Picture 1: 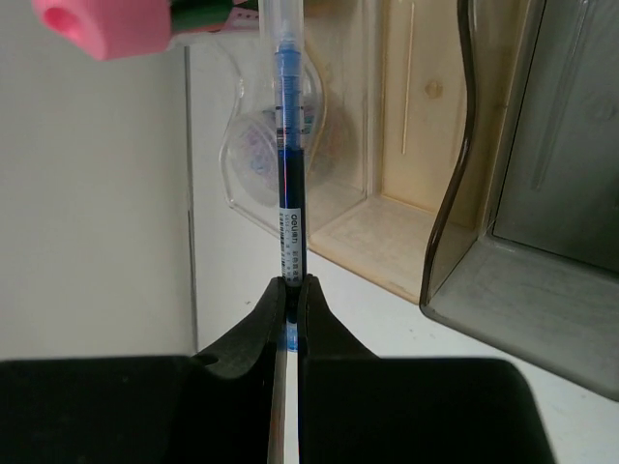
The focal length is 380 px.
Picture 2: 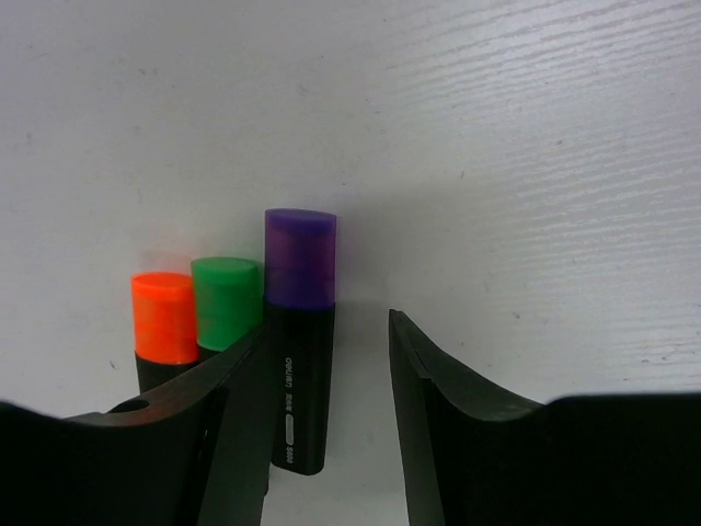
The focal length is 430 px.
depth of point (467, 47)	0.13 m
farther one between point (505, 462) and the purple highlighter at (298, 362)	the purple highlighter at (298, 362)
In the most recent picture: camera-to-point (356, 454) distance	0.18 m
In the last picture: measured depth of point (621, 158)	0.13 m
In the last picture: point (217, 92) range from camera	0.15 m
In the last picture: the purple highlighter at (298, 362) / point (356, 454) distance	0.05 m
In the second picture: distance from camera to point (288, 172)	0.15 m
